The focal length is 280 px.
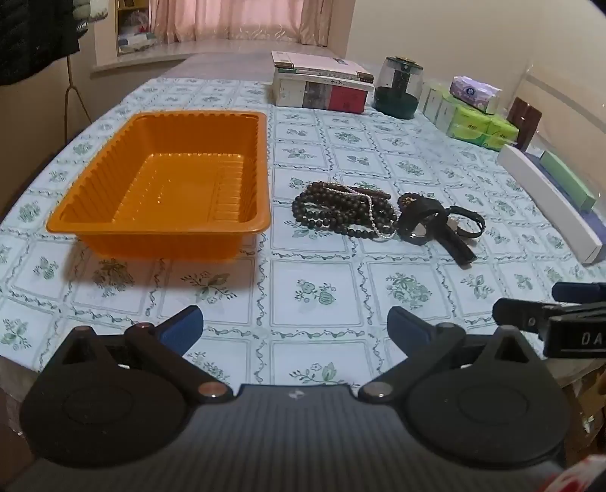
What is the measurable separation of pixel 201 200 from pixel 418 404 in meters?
0.320

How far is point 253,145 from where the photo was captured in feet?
1.269

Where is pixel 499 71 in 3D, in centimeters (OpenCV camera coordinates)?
(132.3, -110.3, 122.7)

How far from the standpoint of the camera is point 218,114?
0.369 meters

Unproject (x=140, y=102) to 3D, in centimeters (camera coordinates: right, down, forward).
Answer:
(-37.1, -33.0, 54.1)

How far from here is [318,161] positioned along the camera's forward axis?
42.5cm

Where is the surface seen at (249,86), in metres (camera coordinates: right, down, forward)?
(-0.126, -0.420, 0.685)

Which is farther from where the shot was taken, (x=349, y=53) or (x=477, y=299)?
(x=349, y=53)

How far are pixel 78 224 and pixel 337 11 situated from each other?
1.942 meters

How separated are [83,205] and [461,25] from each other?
6.155 ft

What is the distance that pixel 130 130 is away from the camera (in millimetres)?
326

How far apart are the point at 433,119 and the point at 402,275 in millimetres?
618

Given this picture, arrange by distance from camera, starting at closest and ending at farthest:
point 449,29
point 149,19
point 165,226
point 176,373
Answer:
point 176,373 → point 165,226 → point 449,29 → point 149,19

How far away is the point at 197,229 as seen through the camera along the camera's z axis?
202 millimetres

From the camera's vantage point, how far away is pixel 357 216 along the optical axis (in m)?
0.331

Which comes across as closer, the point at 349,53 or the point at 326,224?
the point at 326,224

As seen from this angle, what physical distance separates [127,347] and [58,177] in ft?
1.400

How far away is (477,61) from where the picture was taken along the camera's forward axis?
1203 mm

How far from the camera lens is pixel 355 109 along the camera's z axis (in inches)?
24.61

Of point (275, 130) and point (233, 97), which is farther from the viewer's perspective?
point (233, 97)

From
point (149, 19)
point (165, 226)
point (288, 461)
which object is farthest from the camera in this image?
point (149, 19)

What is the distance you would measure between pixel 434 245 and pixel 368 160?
19.7 centimetres

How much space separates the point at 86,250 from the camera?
0.244 m
